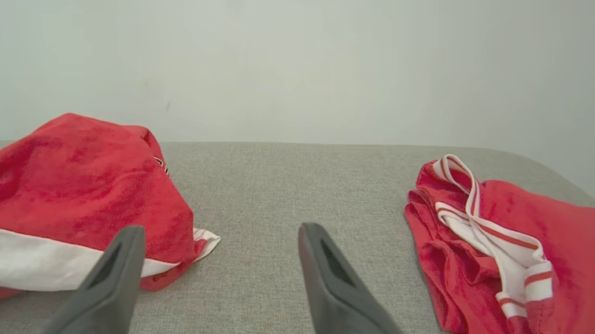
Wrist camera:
Looking through the camera, the folded garment seen at (565, 283) is about 9.5 in away.
The folded garment seen at (565, 283) lies at a distance from pixel (373, 115) of about 18.0 in.
A string stretched from pixel (423, 132) to pixel (511, 134) would measure 5.7 in.
The real-world distance between pixel (81, 128) and pixel (378, 178) is approximately 11.0 in.
As far as I can tell, pixel (423, 132) is 27.2 in from the camera.
The distance from the camera to pixel (81, 128) is 8.8 in.
